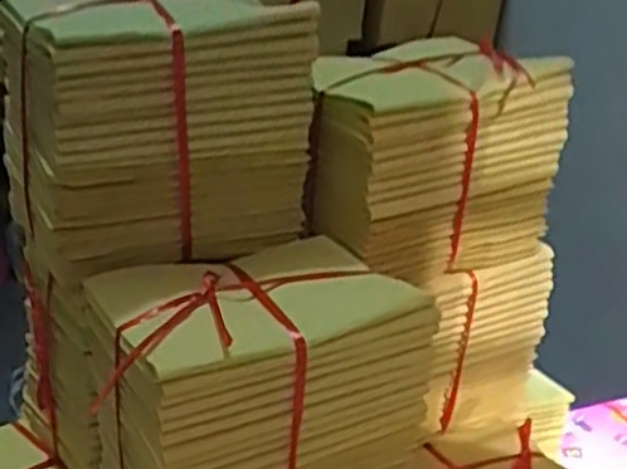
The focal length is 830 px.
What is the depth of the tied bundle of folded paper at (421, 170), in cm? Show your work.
Edges: (310, 139), (566, 139)
Real size ≈ 16.5 cm
Size in the image = 566 − 310 = 256 px
Depth = focal length × real size ÷ size in the image = 830 × 16.5 ÷ 256 = 53.5 cm
